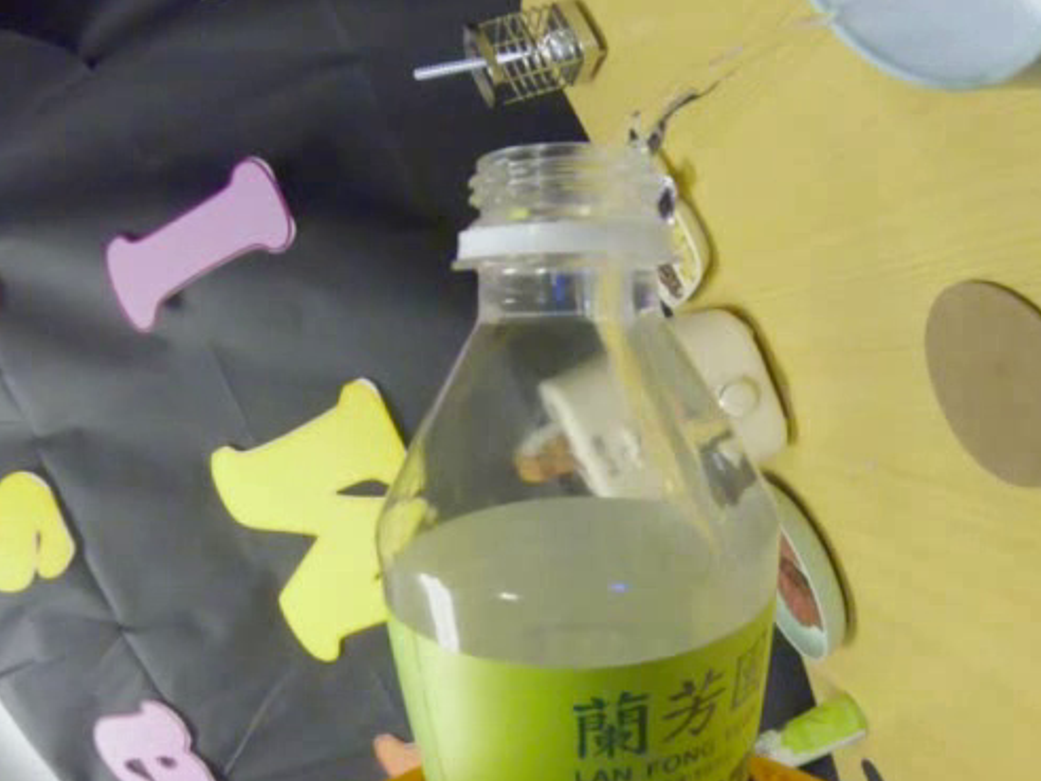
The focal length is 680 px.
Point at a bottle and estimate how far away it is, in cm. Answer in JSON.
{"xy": [578, 530], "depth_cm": 8.1}
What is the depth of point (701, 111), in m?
0.454
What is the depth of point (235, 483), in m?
0.793
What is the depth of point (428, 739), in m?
0.092
